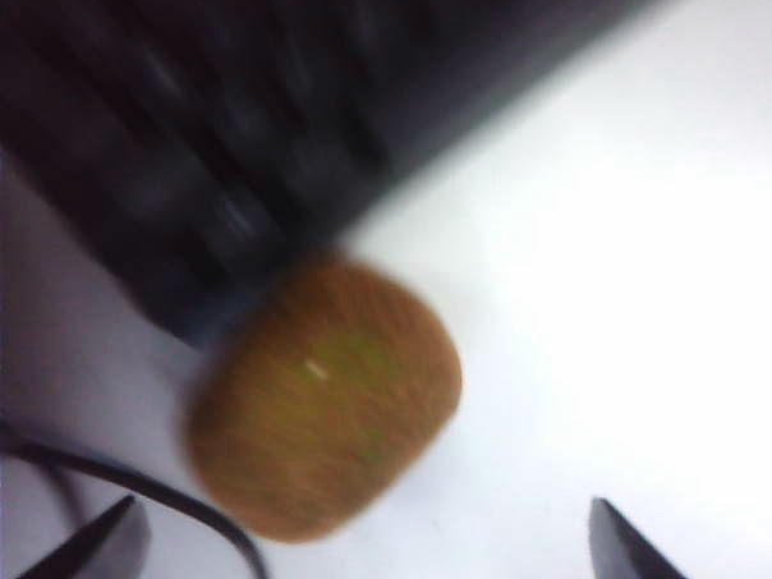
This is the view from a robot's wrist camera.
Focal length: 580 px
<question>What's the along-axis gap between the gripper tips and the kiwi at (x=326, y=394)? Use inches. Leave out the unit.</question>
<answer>1.3</answer>
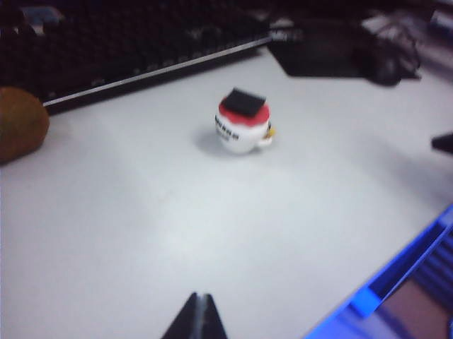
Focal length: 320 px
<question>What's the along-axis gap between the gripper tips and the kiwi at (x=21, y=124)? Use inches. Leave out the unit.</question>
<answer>7.4</answer>
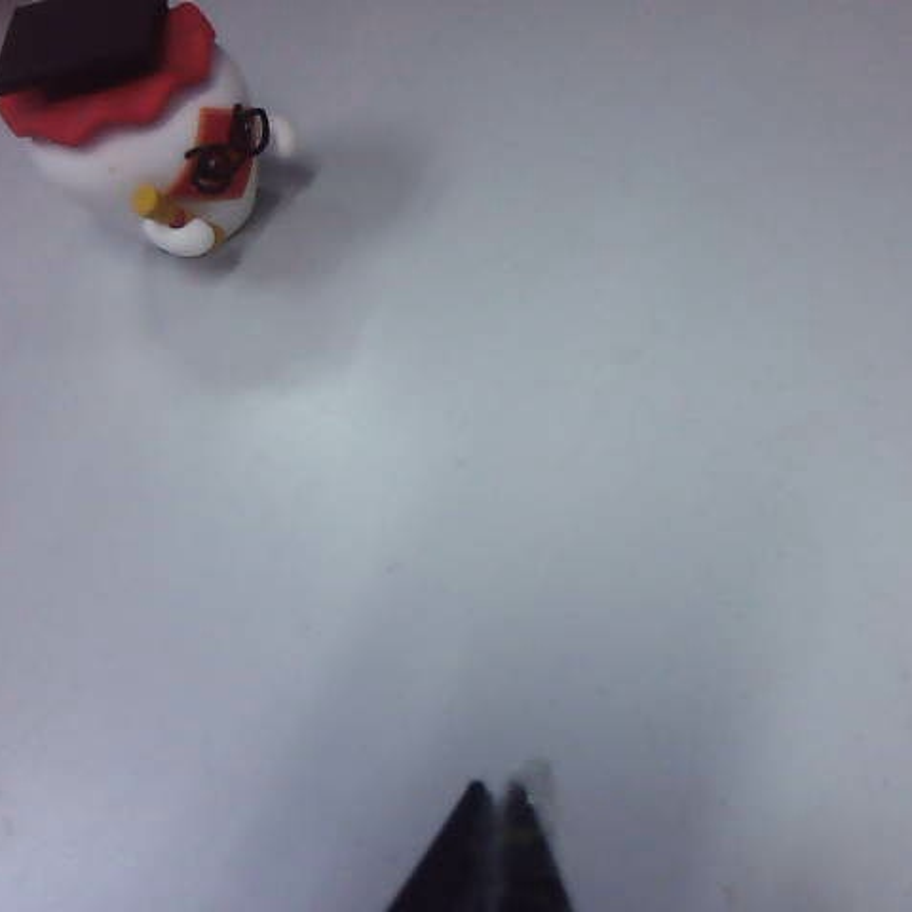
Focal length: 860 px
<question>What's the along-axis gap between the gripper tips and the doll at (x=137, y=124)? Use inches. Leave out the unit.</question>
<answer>5.5</answer>
